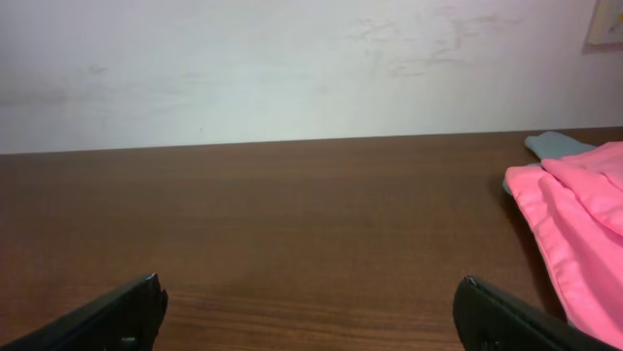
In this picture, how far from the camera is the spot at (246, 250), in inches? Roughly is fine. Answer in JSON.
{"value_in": 15}
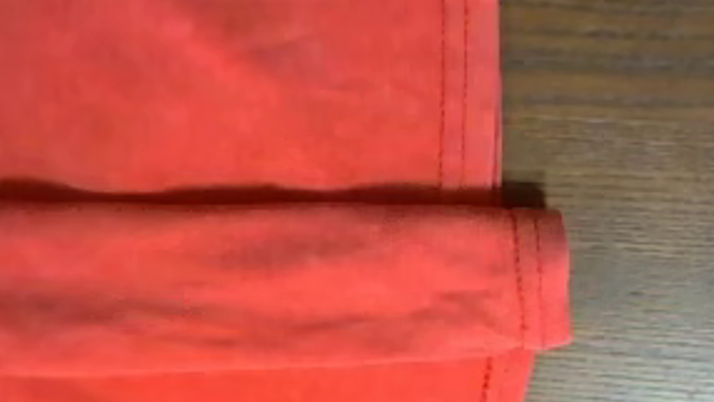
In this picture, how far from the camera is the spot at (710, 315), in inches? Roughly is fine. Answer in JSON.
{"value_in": 10}
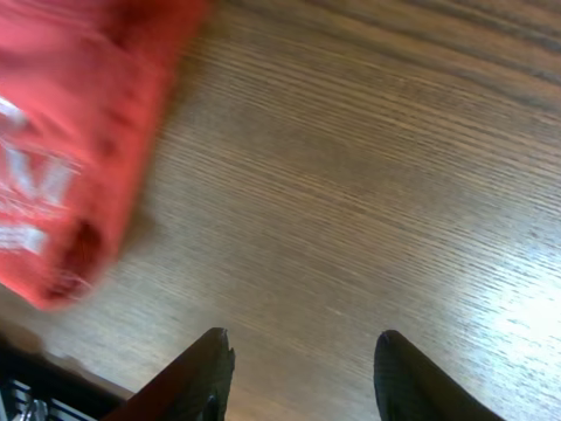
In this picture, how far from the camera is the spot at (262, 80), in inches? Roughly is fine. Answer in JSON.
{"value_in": 7}
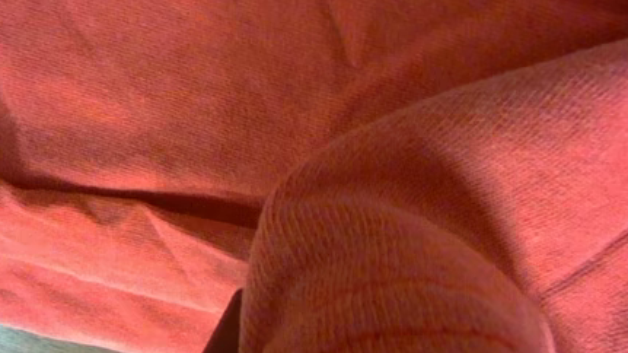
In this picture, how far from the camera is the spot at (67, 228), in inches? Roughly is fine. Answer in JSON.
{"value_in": 5}
